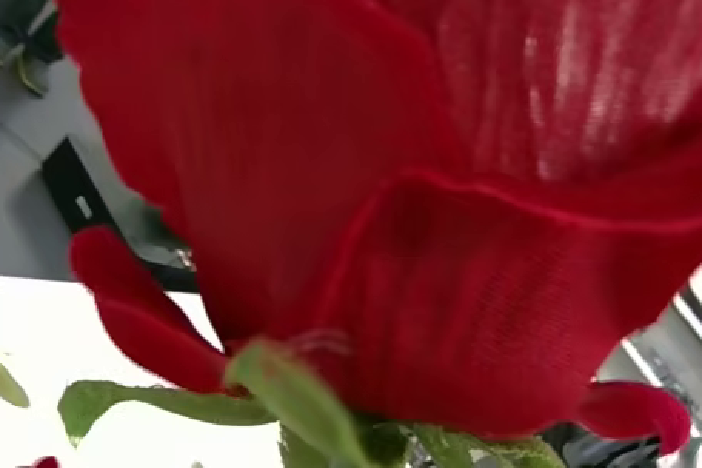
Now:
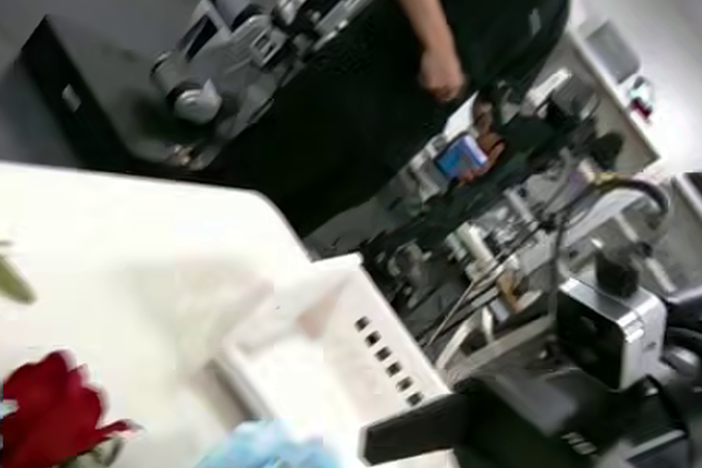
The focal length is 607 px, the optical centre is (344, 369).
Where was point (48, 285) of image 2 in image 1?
[44, 392]
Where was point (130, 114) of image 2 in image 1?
[137, 223]
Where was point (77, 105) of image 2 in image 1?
[89, 214]
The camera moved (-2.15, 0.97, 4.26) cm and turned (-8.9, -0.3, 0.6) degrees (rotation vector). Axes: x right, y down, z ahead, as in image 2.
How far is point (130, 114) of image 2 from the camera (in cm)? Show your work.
Same point in image 1: (137, 223)
Lens distortion: small
Without the rotation = (137, 223) rotated by (8.9, 0.3, -0.6) degrees = (128, 121)
Shift in y = 121 - 114 = 7 px, too small to triangulate
Depth by eye ~ 204.0 cm
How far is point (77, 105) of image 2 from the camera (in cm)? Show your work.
Same point in image 1: (89, 214)
Lens distortion: small
Without the rotation = (89, 214) rotated by (8.9, 0.3, -0.6) degrees = (77, 112)
Shift in y = 112 - 105 = 7 px, too small to triangulate
Depth by eye ~ 197.8 cm
